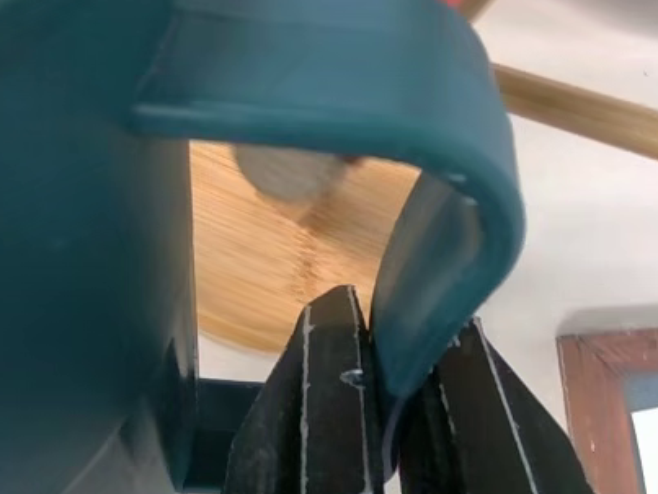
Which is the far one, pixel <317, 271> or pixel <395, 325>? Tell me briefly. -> Pixel <317, 271> is further.
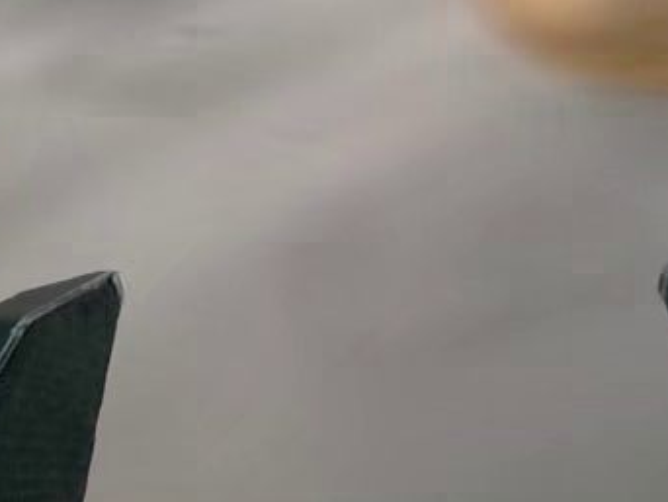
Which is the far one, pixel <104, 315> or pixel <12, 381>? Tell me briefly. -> Pixel <104, 315> is further.
